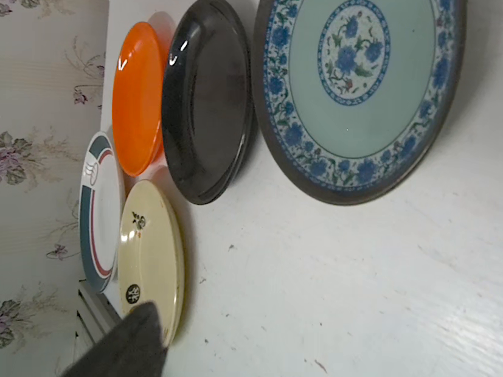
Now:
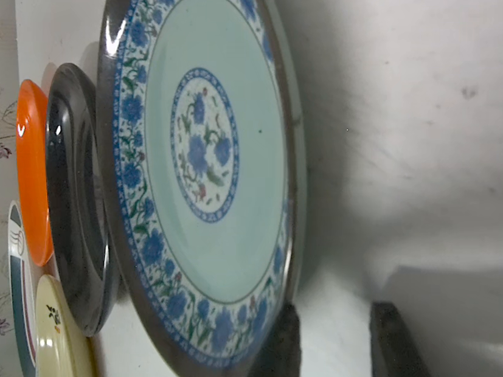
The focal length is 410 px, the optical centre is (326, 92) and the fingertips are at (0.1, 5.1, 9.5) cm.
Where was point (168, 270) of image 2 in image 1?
[307, 148]
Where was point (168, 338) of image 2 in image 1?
[315, 186]
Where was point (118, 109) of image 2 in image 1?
[269, 36]
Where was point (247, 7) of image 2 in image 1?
out of view
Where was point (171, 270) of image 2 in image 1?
[310, 148]
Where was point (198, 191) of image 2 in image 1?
[344, 86]
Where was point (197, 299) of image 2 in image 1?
[338, 161]
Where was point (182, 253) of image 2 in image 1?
[322, 134]
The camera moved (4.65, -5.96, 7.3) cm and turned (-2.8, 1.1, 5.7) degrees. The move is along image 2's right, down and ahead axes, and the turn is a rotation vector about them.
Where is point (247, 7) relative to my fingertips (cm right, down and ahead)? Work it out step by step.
Match in image 1: out of view, so can't triangulate
Depth ≈ 11.5 cm
Right of the camera ≈ -2.2 cm
Down from the camera ≈ -2.2 cm
Offset = (right, down, depth) - fingertips = (-2.2, -2.2, 11.5) - (0.1, 5.1, 9.5) = (-2.3, -7.3, 2.0) cm
Between the fingers? no
